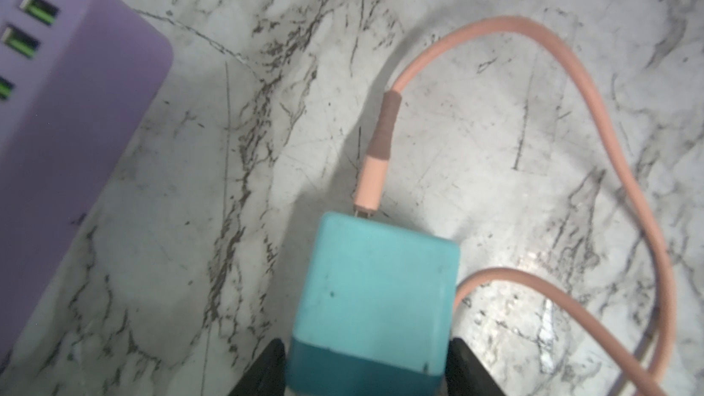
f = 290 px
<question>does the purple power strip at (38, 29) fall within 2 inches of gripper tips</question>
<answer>nope</answer>
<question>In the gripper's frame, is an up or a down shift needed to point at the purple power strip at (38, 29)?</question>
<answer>up</answer>
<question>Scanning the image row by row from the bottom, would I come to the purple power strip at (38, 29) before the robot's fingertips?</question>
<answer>nope</answer>
